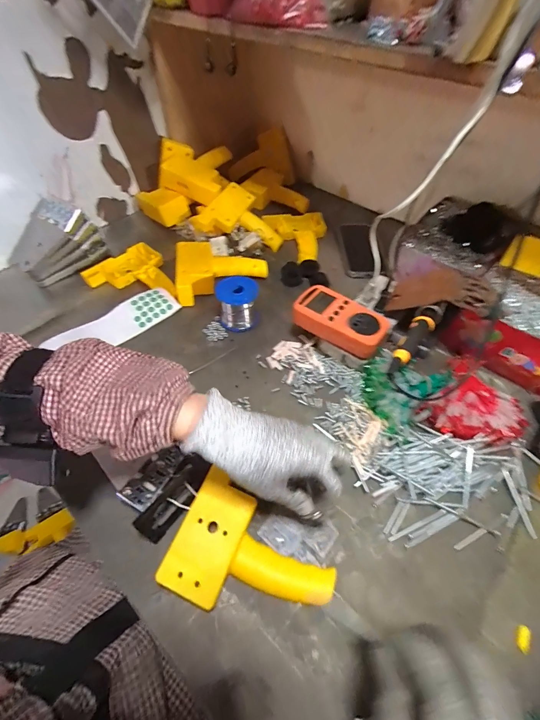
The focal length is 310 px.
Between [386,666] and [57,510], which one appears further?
[57,510]

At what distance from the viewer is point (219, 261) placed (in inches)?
21.11

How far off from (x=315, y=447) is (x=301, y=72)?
0.650 m

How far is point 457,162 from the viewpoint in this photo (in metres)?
0.534

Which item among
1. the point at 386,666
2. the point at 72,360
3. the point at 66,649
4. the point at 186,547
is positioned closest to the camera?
the point at 386,666

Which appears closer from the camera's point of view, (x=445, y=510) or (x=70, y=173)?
(x=445, y=510)

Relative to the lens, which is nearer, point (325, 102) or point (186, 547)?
point (186, 547)

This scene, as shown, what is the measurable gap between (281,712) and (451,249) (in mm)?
600

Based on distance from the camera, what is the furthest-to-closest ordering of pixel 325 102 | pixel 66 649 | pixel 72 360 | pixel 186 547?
pixel 325 102 > pixel 66 649 > pixel 186 547 > pixel 72 360

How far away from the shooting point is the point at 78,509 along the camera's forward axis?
0.324 meters

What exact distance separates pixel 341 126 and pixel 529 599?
0.836 metres

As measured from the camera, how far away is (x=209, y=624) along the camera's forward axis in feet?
0.909

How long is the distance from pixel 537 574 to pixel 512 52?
1.589 ft

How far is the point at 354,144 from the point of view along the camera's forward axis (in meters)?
0.707

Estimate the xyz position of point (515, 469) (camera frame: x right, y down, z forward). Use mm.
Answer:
(286, 128, 357)

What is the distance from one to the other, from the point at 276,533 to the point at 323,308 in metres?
0.287

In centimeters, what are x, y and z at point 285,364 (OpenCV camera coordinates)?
(2.2, 0.6, 44.9)

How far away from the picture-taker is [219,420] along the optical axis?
25.3 centimetres

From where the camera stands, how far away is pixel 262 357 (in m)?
0.454

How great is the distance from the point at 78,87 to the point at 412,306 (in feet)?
2.183

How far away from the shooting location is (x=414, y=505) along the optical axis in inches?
13.20

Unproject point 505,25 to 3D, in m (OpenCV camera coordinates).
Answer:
(0.206, -0.293, 0.267)

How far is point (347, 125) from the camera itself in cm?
66.7
